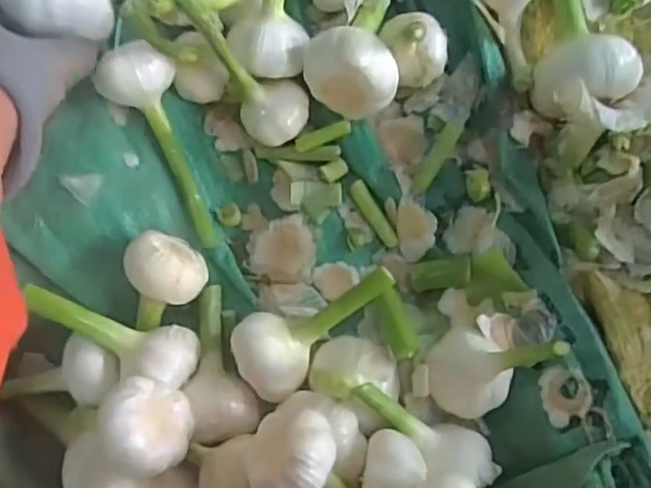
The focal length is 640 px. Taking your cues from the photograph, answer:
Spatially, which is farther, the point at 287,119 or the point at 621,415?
the point at 287,119

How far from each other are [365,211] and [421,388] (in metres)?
0.124

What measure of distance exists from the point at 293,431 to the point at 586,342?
189 millimetres

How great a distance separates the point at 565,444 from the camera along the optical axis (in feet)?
1.251

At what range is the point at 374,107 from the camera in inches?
16.24

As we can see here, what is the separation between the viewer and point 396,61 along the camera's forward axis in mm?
414

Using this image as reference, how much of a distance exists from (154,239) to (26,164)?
100 millimetres

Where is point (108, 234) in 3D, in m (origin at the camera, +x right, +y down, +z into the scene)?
(-0.141, -0.006, 0.419)

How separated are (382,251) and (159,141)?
16.8 cm

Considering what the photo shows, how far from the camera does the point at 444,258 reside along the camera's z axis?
428 millimetres

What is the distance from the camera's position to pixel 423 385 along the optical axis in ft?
1.288

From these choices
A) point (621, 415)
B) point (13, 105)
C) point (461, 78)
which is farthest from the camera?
point (461, 78)

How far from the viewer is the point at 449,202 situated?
440 mm

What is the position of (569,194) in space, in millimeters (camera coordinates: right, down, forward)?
(158, -32, 415)

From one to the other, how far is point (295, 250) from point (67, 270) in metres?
0.152

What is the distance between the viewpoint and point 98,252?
1.398ft

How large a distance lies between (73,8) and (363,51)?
181mm

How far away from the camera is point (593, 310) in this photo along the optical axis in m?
0.399

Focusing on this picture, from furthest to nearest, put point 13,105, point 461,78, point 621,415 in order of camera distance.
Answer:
point 461,78, point 621,415, point 13,105

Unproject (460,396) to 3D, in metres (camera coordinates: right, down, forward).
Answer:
(0.082, 0.092, 0.389)

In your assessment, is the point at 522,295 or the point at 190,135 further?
the point at 190,135

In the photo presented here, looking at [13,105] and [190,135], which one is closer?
[13,105]

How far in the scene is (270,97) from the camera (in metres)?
0.428
